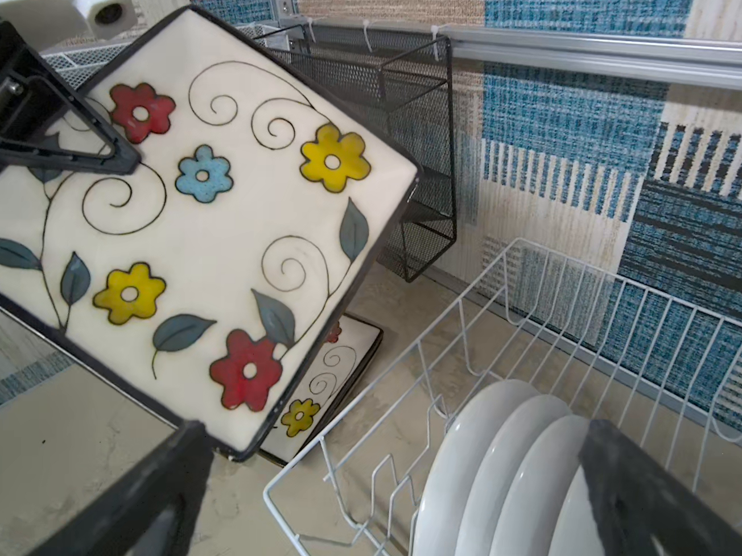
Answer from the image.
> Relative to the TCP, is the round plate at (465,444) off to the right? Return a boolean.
true
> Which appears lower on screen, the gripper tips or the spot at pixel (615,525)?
the spot at pixel (615,525)
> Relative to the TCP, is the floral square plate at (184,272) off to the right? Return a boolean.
false
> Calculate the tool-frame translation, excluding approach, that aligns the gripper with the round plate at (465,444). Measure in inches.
1.9 inches to the right and 6.5 inches down
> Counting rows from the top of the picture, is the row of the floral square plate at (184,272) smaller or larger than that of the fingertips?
smaller
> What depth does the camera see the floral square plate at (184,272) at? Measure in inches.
9.6 inches
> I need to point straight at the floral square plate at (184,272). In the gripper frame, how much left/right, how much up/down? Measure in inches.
5.4 inches to the left and 1.7 inches down
